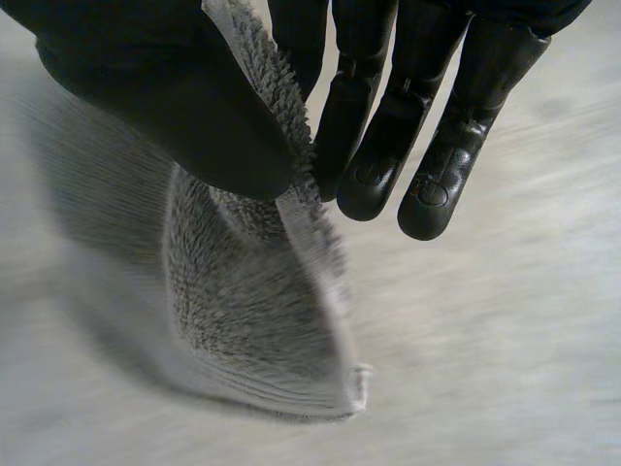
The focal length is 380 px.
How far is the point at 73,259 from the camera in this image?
557mm

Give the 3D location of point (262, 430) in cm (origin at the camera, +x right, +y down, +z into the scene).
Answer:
(-6.0, 27.0, 51.2)

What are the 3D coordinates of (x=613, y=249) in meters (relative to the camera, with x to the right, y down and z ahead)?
(0.531, 0.035, 0.655)

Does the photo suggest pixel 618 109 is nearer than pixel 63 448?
No

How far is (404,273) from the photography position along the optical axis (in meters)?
0.603

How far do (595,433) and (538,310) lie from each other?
7.33 inches

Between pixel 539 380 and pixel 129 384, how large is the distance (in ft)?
1.953

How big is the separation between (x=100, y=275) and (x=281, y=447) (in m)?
0.352

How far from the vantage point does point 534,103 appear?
72.9 centimetres

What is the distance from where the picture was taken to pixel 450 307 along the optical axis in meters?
0.595

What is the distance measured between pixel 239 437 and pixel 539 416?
43.7 centimetres

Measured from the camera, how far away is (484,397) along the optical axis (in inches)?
21.98

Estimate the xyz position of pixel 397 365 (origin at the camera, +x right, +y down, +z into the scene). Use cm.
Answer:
(13.2, 19.9, 55.8)

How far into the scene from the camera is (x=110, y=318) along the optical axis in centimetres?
53.7

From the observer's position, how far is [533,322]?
60.1 centimetres

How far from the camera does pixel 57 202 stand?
1.906 feet

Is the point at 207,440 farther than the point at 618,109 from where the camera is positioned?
No

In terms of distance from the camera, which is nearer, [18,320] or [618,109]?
[18,320]

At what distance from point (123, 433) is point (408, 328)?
0.419m

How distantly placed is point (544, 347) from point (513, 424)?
12.9cm

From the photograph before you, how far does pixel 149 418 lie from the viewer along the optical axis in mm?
503
